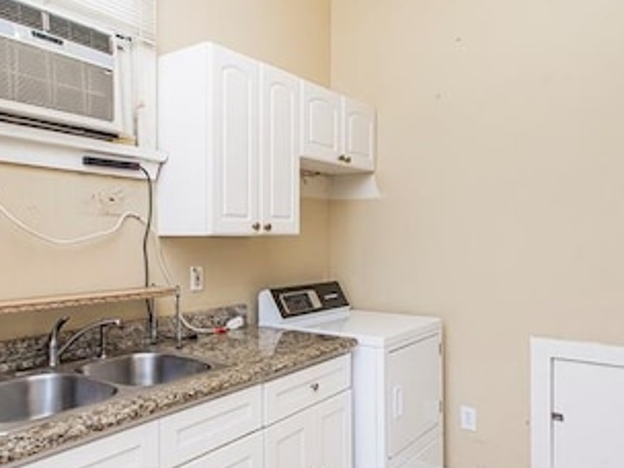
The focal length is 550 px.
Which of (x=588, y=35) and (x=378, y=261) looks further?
(x=378, y=261)

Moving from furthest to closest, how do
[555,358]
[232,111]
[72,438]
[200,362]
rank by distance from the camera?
[555,358]
[232,111]
[200,362]
[72,438]

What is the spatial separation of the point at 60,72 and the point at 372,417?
1.81 m

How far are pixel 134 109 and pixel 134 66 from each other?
0.18 metres

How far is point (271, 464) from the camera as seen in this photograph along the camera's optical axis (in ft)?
6.15

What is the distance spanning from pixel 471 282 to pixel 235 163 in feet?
4.59

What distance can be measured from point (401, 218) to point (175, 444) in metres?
1.94

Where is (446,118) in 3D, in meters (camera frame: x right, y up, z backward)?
(0.70, 0.61, -2.98)

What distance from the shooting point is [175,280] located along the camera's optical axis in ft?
7.75

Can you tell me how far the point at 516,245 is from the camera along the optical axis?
2.78m

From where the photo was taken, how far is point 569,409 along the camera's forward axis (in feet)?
8.63

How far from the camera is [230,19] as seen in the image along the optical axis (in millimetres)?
2685

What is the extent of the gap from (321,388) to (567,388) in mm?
1251

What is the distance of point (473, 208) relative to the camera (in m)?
2.89

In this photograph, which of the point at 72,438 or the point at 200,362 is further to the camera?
the point at 200,362

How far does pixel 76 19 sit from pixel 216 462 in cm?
156

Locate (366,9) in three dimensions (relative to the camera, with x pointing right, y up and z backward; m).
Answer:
(0.30, 1.31, -3.27)

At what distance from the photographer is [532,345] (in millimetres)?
2721

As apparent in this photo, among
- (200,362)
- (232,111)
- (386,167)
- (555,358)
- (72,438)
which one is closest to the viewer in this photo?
(72,438)

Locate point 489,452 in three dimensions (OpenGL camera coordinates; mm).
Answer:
(884, -1109, -2833)

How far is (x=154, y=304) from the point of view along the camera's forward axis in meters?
2.25

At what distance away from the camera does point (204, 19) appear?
2536 mm

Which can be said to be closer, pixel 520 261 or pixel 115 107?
pixel 115 107
